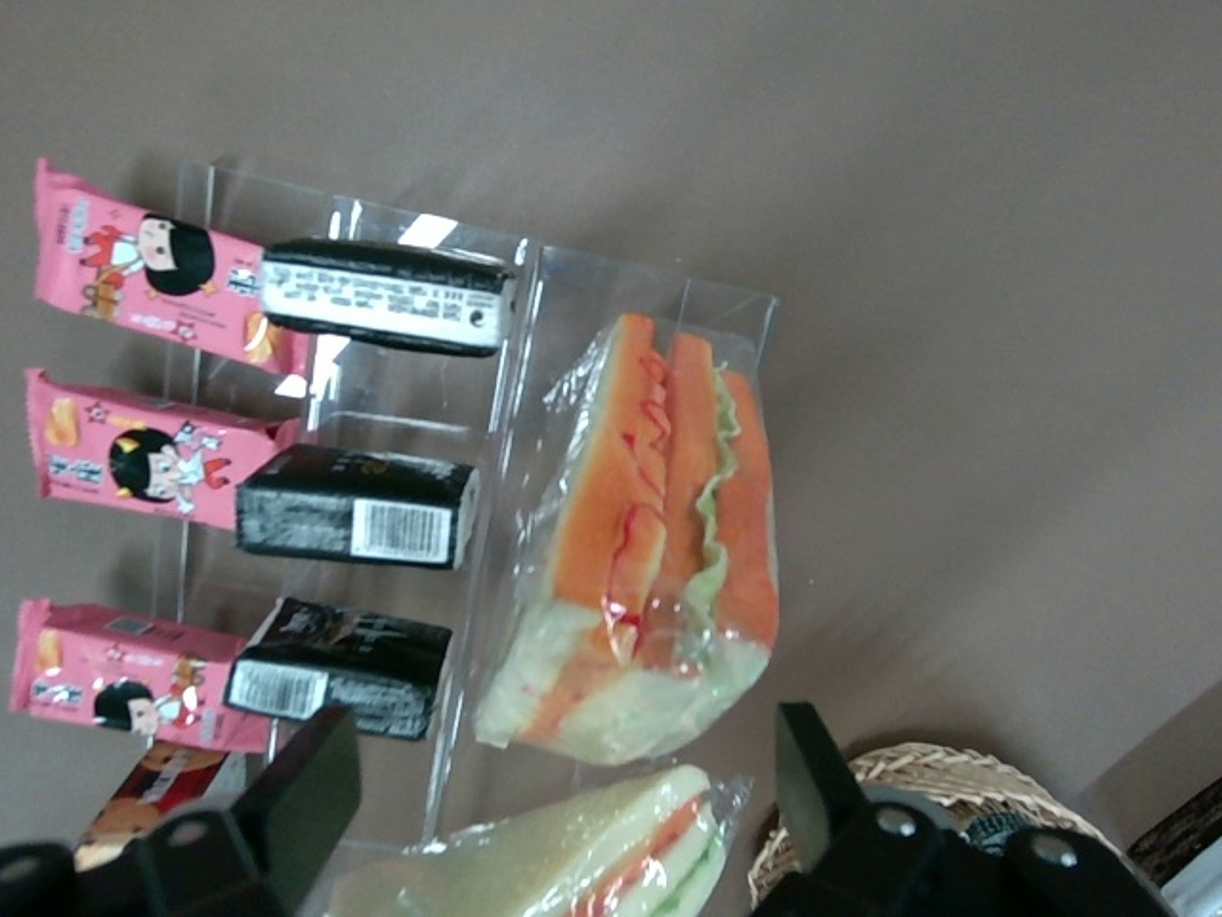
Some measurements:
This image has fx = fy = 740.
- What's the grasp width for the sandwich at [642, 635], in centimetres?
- Around 4.7 centimetres
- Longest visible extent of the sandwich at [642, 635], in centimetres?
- Around 11.0 centimetres
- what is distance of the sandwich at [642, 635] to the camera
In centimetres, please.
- Around 14.1 centimetres
